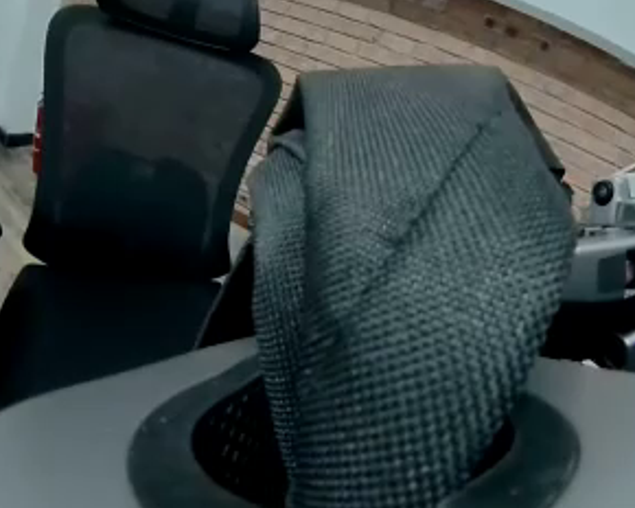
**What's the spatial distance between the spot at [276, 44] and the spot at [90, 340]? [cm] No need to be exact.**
106 centimetres.

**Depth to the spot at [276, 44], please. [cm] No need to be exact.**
102 centimetres.

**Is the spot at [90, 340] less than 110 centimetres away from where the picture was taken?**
Yes.

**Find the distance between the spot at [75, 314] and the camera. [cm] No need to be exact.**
61 centimetres.

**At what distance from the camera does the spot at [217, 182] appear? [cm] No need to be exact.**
73 centimetres.

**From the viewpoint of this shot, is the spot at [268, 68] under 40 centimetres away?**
No.

